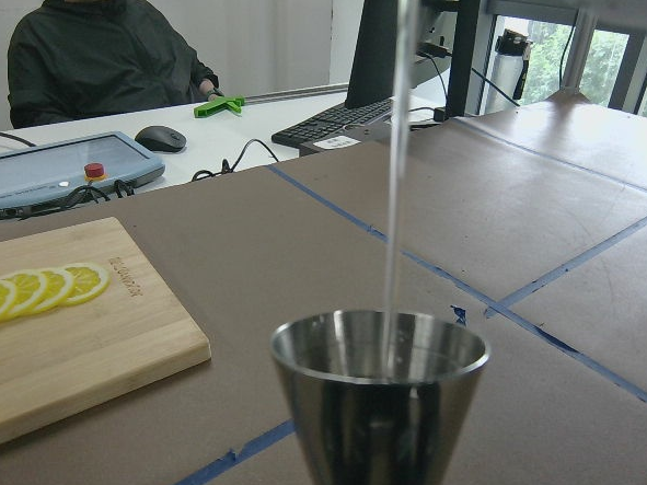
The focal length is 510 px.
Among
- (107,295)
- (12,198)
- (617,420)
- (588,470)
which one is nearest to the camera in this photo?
(588,470)

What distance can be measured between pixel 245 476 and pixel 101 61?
54.32 inches

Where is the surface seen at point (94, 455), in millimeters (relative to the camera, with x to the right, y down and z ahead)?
(-139, 130, 310)

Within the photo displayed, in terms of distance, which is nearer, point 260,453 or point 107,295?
point 260,453

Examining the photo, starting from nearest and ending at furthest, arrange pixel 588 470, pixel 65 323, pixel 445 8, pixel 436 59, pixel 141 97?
pixel 588 470, pixel 65 323, pixel 445 8, pixel 436 59, pixel 141 97

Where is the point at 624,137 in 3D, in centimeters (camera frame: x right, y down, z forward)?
(54.6, -19.1, 91.6)

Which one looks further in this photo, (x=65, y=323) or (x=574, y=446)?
(x=65, y=323)

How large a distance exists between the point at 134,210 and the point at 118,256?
0.432 ft

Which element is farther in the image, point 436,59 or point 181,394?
point 436,59

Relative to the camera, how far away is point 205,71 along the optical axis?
1.756 metres

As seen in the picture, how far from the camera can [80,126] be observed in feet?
3.775

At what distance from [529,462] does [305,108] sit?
1155 mm

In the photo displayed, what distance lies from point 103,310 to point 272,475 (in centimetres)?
19.4

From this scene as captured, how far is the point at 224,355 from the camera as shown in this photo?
0.391 metres

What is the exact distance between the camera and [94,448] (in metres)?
0.315

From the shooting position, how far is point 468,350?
0.635ft

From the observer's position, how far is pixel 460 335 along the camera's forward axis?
0.199 m

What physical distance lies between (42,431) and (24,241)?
0.231 metres

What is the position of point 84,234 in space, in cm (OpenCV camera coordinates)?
(-23.5, -0.8, 50.4)

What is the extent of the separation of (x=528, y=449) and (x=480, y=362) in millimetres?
190

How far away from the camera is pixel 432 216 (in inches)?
24.00

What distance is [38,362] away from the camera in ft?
1.154

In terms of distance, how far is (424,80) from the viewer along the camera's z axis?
1.077m
